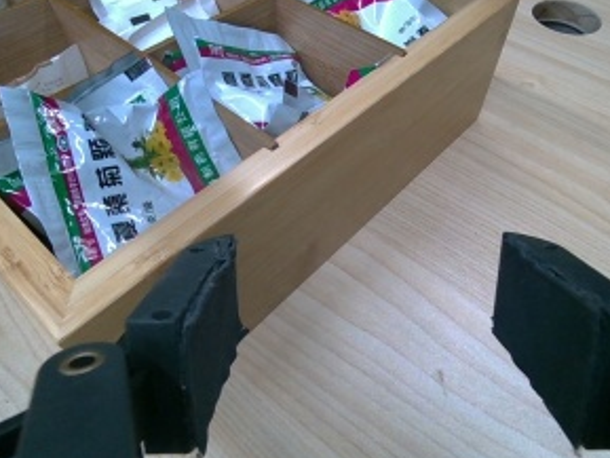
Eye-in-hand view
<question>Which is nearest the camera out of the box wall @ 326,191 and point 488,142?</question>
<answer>The box wall @ 326,191</answer>
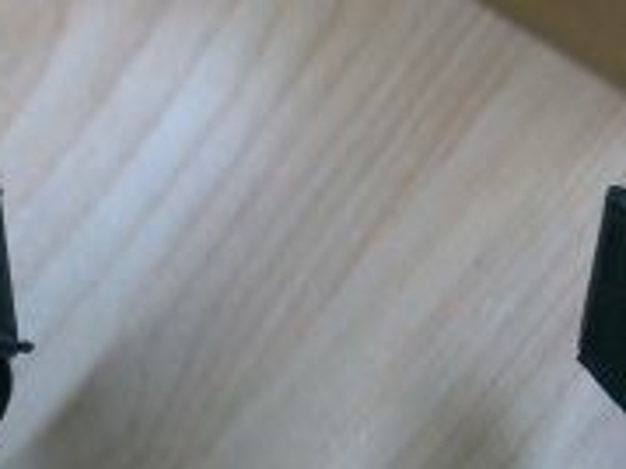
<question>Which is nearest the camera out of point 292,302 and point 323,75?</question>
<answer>Point 292,302</answer>
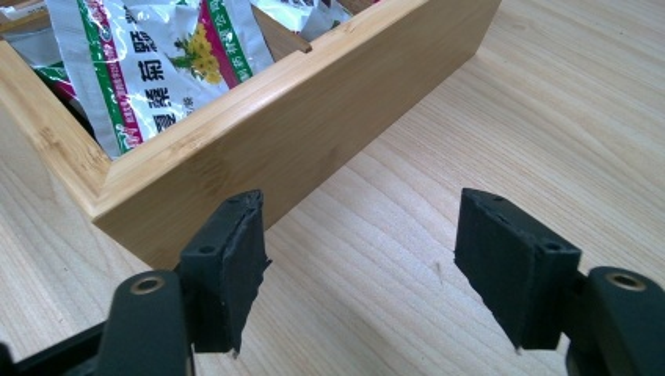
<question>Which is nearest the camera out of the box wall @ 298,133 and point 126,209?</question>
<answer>Point 126,209</answer>
